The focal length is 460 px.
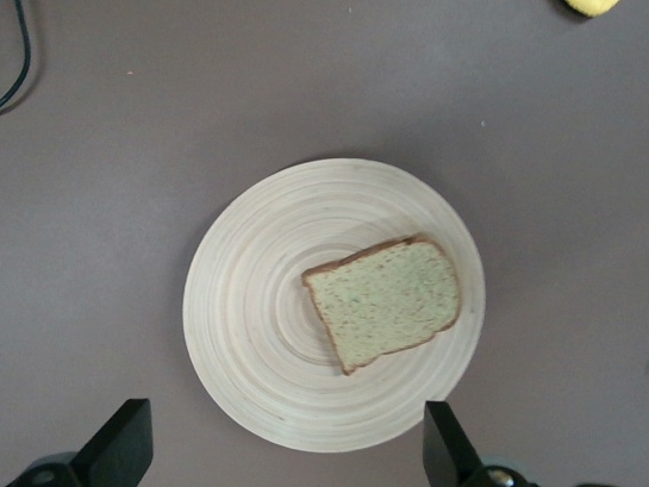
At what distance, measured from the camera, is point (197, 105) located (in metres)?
0.444

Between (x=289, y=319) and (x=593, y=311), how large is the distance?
368 millimetres

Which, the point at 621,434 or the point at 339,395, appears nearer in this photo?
the point at 339,395

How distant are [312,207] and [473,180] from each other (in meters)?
0.184

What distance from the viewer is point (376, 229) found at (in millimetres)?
473

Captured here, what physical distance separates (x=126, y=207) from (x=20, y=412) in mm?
235

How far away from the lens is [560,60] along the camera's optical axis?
0.502 m

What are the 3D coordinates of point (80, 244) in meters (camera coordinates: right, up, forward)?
(-0.237, -0.001, 0.441)

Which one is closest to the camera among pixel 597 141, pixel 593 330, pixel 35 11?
pixel 35 11

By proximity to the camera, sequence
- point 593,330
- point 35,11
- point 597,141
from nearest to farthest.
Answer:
point 35,11 → point 597,141 → point 593,330

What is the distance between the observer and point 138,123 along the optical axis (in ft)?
1.431

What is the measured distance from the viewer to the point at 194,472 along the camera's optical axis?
495 millimetres

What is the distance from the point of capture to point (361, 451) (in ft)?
1.736

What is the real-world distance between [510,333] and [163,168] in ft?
1.392

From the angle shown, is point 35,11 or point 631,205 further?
point 631,205

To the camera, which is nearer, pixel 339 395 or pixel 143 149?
pixel 143 149

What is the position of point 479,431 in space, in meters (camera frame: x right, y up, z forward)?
(0.186, -0.226, 0.550)

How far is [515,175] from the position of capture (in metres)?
0.512

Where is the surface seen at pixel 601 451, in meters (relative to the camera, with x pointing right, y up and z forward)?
(0.354, -0.266, 0.584)

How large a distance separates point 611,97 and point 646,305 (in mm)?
254

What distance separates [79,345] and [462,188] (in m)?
0.431

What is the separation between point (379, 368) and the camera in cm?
49.1

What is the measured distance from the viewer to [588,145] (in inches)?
20.55
